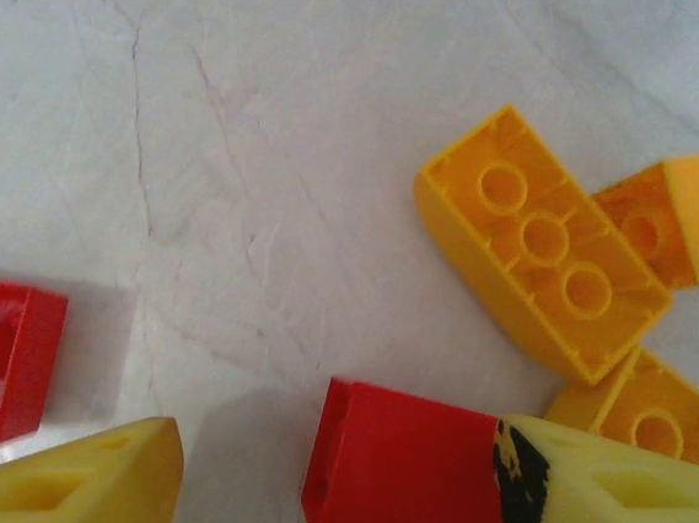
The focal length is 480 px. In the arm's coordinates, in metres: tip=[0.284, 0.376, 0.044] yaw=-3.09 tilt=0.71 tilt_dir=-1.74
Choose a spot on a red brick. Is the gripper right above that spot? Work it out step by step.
Red brick: at (403, 475)
Spot straight below the gripper: (337, 442)
Offset right in the picture ≈ 0.012 m
Offset up in the picture ≈ -0.006 m
Picture right, in the arm's axes = (cos(yaw), sin(yaw)) = (cos(-3.09), sin(-3.09)) = (-0.999, -0.052)
Picture up, in the arm's axes = (-sin(yaw), cos(yaw)) = (0.052, -0.999)
Move = offset right × picture right + offset up × picture up = 0.012 × (-0.999, -0.052) + (-0.006) × (0.052, -0.999) = (-0.012, 0.005) m
New position = tip + move = (0.284, 0.376) + (-0.012, 0.005) = (0.272, 0.381) m
Length of the move = √((-0.012)² + 0.005²) = 0.013 m
Lined up (within 0.02 m)? 0.013 < 0.02, so yes
